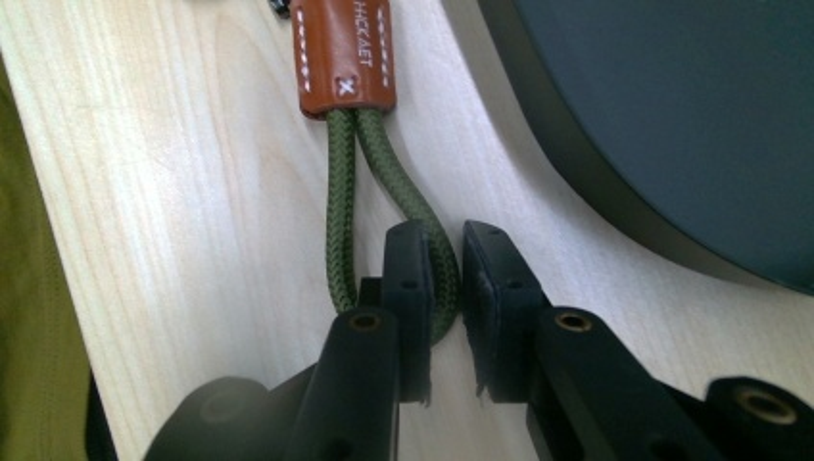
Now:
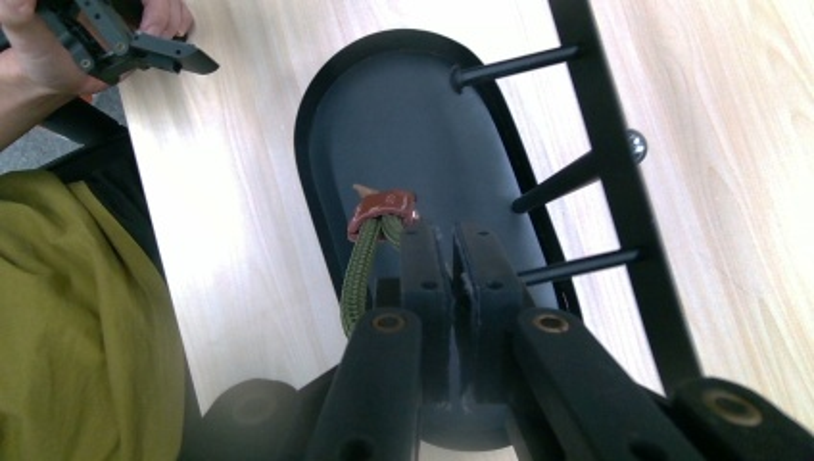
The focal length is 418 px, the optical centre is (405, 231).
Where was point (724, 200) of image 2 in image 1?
out of view
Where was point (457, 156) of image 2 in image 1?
out of view
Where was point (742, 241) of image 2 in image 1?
out of view
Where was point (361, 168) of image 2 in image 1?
out of view
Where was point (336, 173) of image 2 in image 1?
out of view
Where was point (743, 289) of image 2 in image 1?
out of view
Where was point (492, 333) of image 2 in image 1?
on the gripper
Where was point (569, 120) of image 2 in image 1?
out of view
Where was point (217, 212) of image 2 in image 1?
out of view
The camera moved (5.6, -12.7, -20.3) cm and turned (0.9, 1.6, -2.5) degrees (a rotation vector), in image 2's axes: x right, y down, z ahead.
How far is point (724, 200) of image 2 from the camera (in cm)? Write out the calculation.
Match in image 1: out of view, so can't triangulate
Depth ≈ 29.8 cm
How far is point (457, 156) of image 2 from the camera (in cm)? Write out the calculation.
Match in image 1: out of view, so can't triangulate
Depth ≈ 31.2 cm
